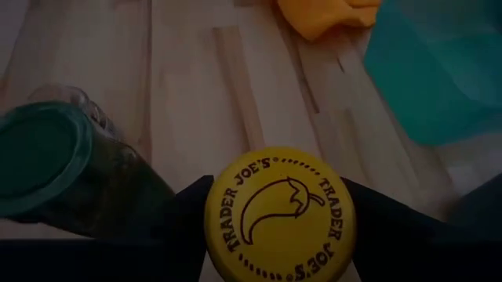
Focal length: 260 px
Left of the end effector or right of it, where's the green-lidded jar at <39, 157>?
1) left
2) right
1
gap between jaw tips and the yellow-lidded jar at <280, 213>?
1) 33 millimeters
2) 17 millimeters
1
